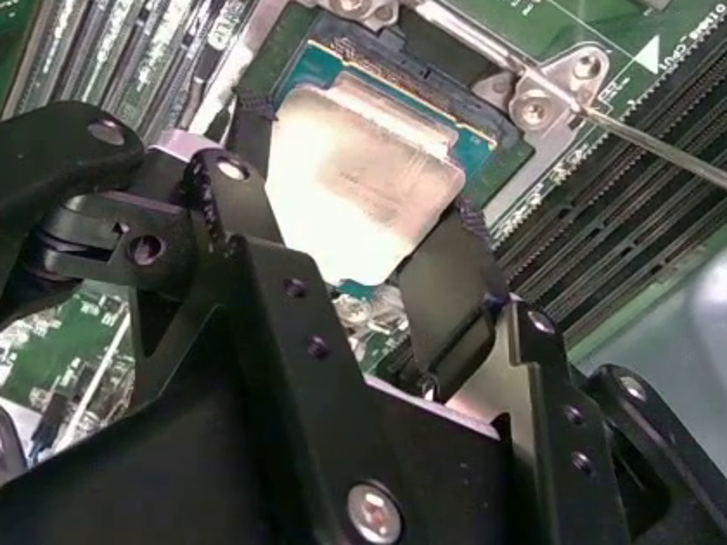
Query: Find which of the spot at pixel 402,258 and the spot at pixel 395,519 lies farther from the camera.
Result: The spot at pixel 402,258
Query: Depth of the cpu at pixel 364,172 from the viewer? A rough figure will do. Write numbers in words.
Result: Fourteen centimetres
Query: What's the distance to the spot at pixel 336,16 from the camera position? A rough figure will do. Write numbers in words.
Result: Fourteen centimetres
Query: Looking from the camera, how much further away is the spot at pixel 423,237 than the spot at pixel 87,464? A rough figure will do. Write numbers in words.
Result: Nine centimetres
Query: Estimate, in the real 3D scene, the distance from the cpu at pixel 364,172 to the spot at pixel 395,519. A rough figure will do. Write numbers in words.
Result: Nine centimetres
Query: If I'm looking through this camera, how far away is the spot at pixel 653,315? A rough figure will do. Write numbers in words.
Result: Nineteen centimetres
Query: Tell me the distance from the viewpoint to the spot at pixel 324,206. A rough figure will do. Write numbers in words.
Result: Fifteen centimetres
